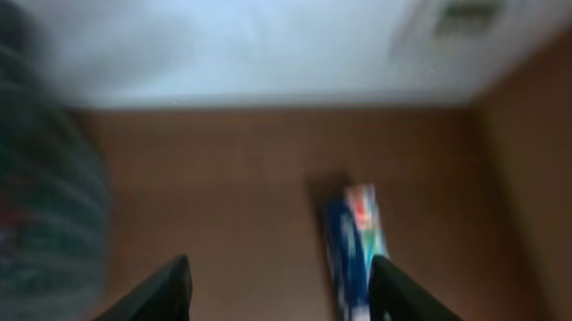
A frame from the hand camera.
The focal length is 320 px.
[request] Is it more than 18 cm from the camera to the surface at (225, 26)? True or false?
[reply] True
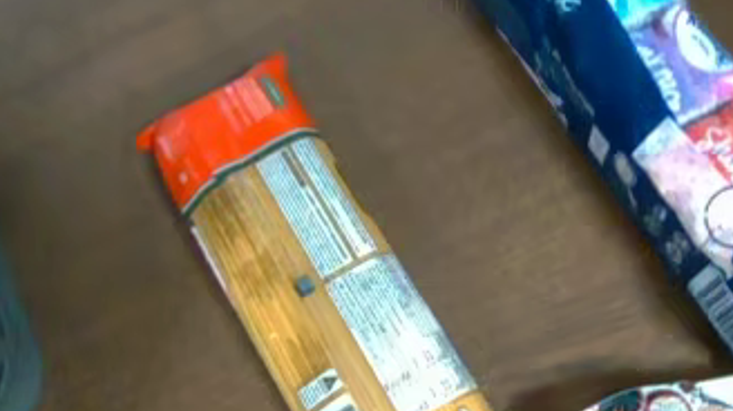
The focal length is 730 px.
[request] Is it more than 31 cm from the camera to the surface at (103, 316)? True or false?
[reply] True
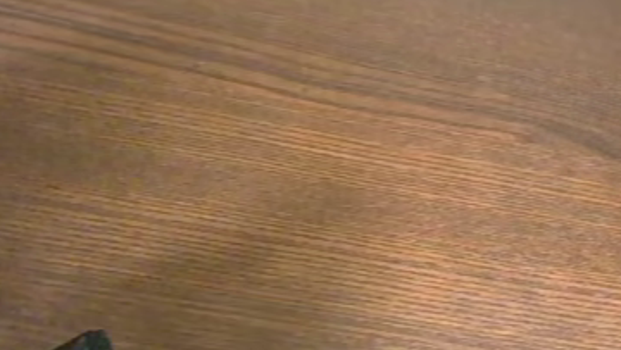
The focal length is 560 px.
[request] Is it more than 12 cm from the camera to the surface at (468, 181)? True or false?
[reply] True
